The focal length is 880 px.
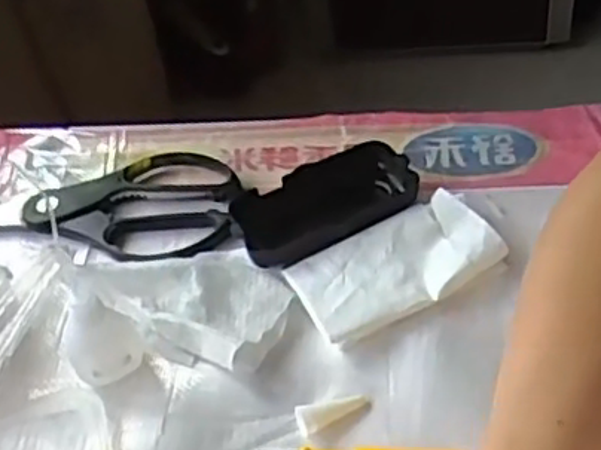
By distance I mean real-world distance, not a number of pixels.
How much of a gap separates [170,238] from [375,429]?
0.607 ft

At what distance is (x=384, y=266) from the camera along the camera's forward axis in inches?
19.69

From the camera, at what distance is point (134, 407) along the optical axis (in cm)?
47.0

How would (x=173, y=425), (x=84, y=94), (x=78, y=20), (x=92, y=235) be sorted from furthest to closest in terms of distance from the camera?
(x=84, y=94), (x=78, y=20), (x=92, y=235), (x=173, y=425)

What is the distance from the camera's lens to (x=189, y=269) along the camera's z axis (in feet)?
1.626

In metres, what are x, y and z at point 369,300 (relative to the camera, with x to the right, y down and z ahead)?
(0.038, 0.041, 0.479)

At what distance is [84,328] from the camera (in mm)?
443

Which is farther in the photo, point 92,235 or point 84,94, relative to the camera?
point 84,94

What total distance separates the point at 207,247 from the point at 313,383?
11.1 cm

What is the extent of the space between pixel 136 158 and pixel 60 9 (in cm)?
131.4

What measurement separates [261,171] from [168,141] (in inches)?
2.87

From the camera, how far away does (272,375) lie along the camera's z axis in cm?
46.6

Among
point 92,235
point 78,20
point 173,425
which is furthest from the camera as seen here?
point 78,20

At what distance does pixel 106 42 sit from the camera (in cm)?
192.0

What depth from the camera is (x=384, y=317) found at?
475 mm

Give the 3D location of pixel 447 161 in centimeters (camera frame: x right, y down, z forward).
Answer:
(9.7, -4.2, 57.8)

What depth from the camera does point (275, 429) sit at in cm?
44.7

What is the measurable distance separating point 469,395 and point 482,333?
0.043 meters

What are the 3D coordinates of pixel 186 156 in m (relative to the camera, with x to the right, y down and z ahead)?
(-0.076, -0.046, 0.592)

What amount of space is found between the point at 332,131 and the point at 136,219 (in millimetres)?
147

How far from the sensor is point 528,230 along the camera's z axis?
52.1cm

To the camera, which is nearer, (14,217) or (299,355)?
(299,355)

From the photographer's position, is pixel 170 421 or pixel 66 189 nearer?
pixel 170 421
